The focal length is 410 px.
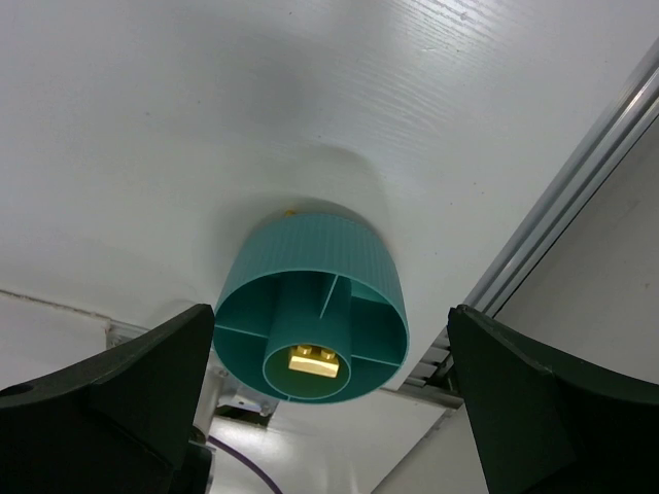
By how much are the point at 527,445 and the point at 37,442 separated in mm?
92

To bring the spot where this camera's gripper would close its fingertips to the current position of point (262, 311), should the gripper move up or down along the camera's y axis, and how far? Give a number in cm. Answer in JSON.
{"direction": "down", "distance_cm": 2.5}

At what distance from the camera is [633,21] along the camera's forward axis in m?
0.257

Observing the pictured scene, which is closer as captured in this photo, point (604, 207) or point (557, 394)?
point (557, 394)

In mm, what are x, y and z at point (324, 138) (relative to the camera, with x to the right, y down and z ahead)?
(-9, -86, 307)

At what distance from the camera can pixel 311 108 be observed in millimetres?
294

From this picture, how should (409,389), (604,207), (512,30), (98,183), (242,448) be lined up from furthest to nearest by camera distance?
(242,448) → (409,389) → (604,207) → (98,183) → (512,30)

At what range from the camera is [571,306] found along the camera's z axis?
367mm

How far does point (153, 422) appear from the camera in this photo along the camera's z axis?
0.099 meters

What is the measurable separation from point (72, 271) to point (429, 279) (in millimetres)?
344

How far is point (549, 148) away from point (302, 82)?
192 millimetres

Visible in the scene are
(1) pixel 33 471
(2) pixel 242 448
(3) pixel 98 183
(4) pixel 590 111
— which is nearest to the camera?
(1) pixel 33 471

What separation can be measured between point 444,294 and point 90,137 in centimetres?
33.4

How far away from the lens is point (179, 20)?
26.2 centimetres

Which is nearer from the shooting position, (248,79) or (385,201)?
(248,79)

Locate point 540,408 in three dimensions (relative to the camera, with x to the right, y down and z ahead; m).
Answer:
(0.042, 0.032, 0.082)

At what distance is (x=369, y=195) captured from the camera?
334 millimetres

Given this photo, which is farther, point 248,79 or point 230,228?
point 230,228

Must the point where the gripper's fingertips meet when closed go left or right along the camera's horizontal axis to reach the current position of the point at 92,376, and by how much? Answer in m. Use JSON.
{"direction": "left", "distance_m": 0.047}

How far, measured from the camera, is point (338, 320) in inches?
11.52

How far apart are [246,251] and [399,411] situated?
0.305m

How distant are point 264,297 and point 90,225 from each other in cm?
17.4

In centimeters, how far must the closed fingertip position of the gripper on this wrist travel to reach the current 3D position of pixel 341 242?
14.7

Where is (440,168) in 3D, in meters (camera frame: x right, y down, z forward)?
(0.081, -0.066, 0.319)

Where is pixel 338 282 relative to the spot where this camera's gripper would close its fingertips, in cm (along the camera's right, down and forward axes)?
(0.4, 0.3, 18.0)

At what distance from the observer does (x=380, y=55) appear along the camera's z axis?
0.272 meters

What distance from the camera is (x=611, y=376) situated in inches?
3.09
